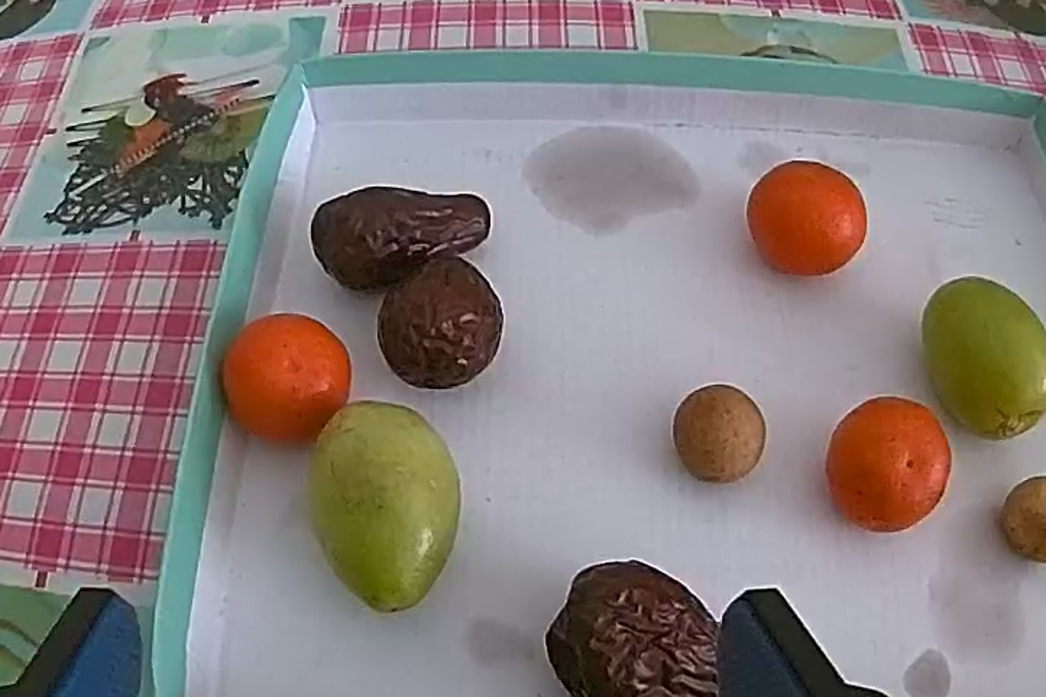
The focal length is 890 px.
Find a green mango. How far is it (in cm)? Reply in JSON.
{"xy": [382, 479], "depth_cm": 20.9}
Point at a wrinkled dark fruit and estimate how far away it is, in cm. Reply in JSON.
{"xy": [631, 641], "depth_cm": 18.7}
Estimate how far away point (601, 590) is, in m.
0.20
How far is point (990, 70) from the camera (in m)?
0.31
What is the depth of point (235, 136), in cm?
32.8
